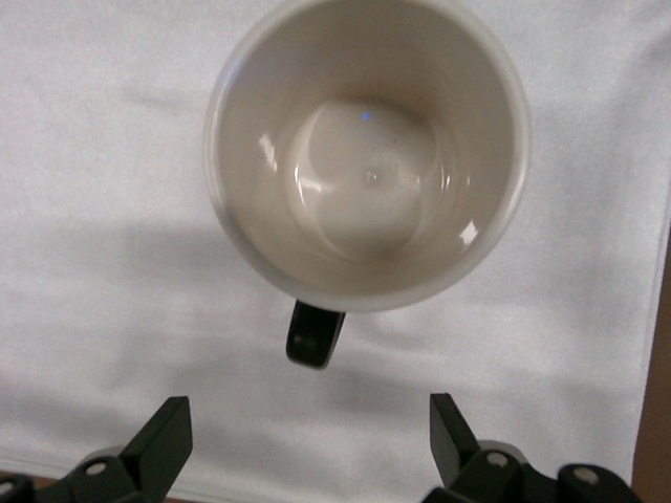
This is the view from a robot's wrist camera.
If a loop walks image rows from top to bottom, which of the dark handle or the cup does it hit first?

the cup

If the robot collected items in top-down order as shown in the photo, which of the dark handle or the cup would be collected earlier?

the cup

